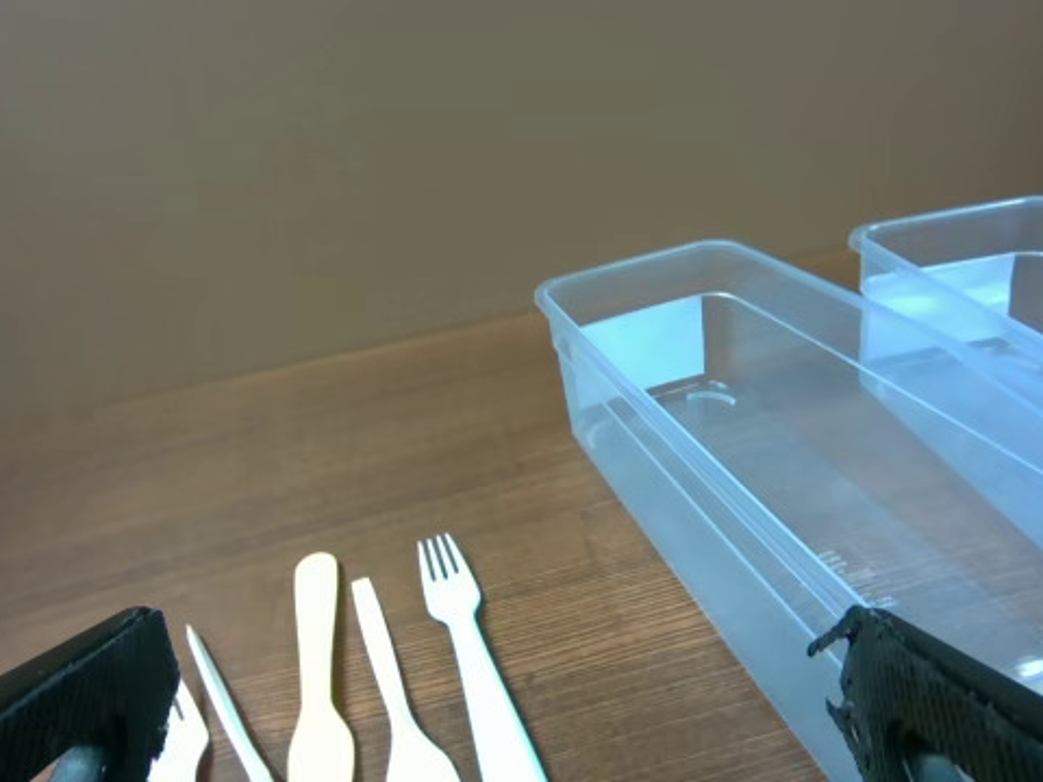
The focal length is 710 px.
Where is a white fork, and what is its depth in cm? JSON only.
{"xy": [489, 707], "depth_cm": 28.9}
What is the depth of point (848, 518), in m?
0.352
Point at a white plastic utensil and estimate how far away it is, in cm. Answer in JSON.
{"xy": [411, 746], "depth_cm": 28.0}
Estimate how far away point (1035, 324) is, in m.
0.436
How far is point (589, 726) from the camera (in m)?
0.276
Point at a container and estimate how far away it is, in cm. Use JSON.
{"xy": [826, 492], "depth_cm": 37.1}
